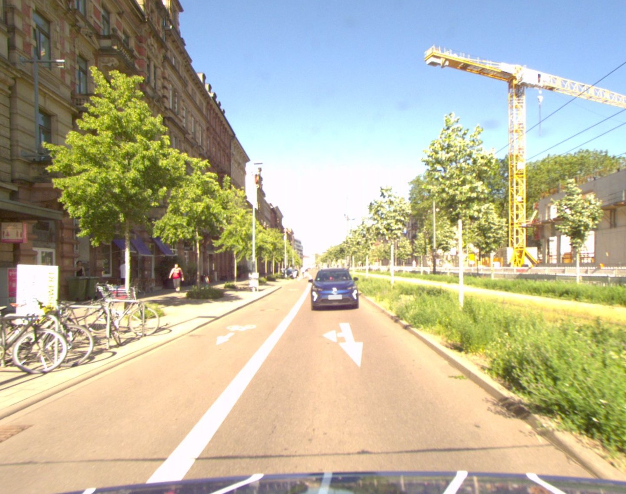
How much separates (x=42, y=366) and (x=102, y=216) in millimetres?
7413

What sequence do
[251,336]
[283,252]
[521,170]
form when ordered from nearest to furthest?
1. [251,336]
2. [283,252]
3. [521,170]

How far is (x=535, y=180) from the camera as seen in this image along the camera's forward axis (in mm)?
71603

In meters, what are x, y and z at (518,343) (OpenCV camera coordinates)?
(3.59, 1.70, 6.68)

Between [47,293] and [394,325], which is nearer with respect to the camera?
[47,293]

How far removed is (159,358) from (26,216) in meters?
8.06

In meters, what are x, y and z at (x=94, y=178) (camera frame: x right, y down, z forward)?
(-5.84, -1.79, 11.05)

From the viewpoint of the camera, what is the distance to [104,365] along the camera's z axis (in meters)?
7.22

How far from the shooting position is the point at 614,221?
39.6 metres

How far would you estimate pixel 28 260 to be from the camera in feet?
49.2

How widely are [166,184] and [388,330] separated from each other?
29.1 feet

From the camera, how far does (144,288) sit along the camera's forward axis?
24908mm

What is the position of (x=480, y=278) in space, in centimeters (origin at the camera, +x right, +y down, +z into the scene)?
(1319, 257, 3050)

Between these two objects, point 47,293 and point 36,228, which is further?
point 36,228

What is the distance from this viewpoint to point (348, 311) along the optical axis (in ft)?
47.9

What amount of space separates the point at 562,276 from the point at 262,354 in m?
22.2

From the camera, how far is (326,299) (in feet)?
46.4

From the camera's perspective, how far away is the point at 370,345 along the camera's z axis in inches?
327

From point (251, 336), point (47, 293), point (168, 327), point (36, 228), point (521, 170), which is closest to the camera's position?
point (47, 293)

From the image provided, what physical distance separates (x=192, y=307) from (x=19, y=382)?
10.5 meters

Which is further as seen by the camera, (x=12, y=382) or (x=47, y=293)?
(x=47, y=293)

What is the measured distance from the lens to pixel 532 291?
21604 mm

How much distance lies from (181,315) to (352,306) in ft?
21.2
